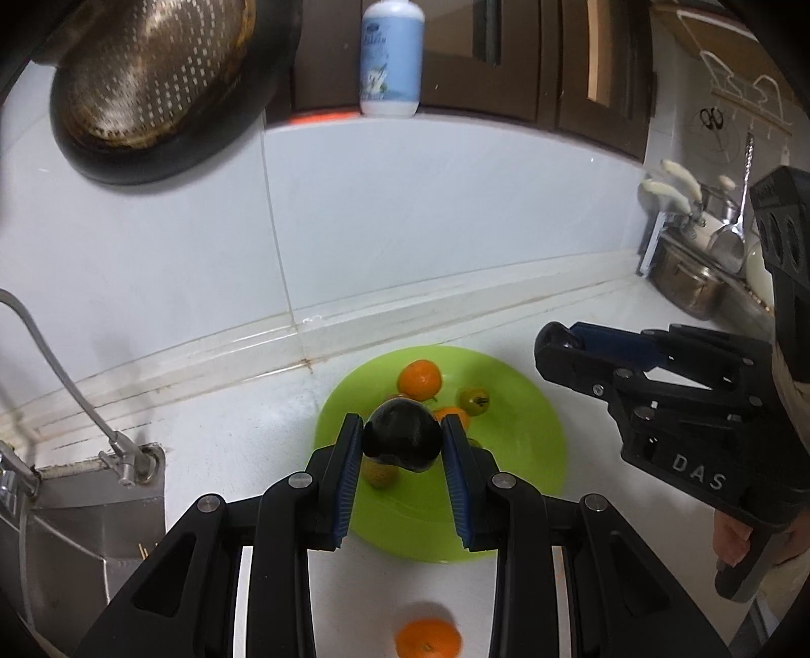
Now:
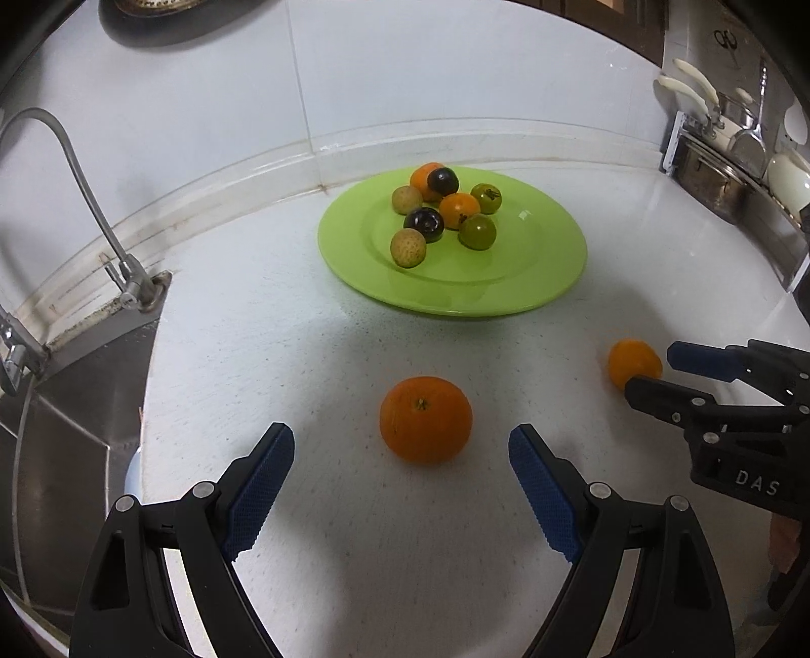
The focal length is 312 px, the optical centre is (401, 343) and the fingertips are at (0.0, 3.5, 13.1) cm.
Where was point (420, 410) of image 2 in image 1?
[428, 651]
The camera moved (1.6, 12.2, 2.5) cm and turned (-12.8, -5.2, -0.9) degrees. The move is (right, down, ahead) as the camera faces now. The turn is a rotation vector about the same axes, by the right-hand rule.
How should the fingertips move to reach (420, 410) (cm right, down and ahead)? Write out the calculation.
Same point in image 1: (428, 651)
Lens distortion: too large to triangulate
Depth by eye ≈ 12.4 cm
Right of the camera = (x - centre x) × depth / focal length = (420 - 401) × 12.4 / 312 = 0.8 cm
Down from the camera = (y - centre y) × depth / focal length = (410 - 343) × 12.4 / 312 = 2.7 cm
Offset = (right, down, depth) - fingertips = (0.8, 2.7, 12.4) - (0.0, 3.5, 13.1) = (0.8, -0.8, -0.7) cm
Between the fingers? yes
